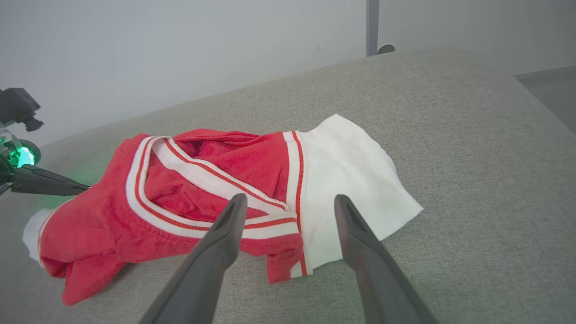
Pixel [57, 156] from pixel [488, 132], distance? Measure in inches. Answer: 25.6 inches.
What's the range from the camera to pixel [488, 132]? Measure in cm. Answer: 20.4 centimetres.
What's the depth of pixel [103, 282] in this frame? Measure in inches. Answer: 7.5 inches.
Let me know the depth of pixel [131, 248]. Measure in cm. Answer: 17.1 centimetres.
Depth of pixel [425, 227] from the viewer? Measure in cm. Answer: 16.6 centimetres.
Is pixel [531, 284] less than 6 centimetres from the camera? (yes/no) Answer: No.
